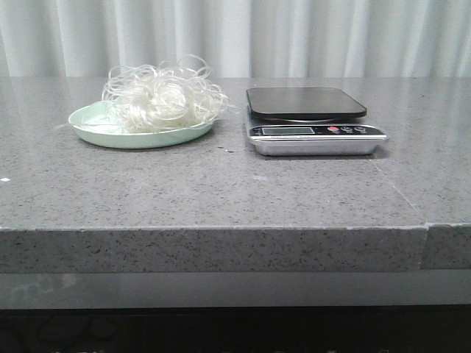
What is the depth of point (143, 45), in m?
0.84
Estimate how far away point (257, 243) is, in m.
0.26
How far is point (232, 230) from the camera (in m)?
0.26
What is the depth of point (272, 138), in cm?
37.2
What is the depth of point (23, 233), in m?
0.26
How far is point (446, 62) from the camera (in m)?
0.89
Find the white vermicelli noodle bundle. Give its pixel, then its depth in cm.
(179, 93), 39.6 cm
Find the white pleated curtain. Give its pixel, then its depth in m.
(39, 38), 0.860 m
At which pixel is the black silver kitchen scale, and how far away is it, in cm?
(285, 121), 42.0 cm
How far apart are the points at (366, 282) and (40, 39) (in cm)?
90.6
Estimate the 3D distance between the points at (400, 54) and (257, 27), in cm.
34.9
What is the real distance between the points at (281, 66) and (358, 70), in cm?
18.2
